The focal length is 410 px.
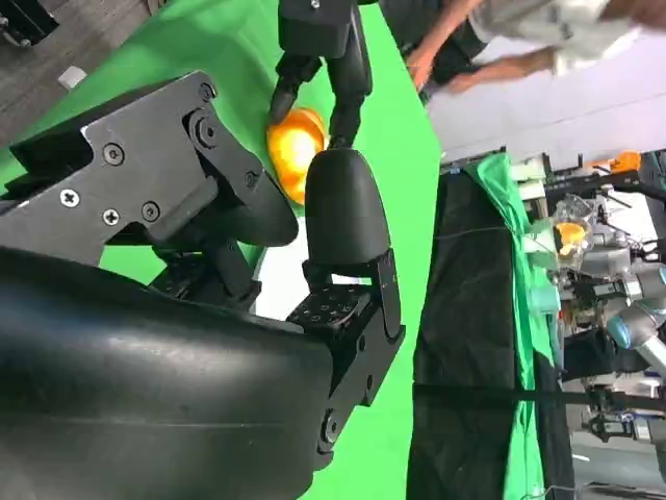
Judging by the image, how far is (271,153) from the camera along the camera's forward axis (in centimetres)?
39.2

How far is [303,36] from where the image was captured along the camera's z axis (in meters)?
0.30
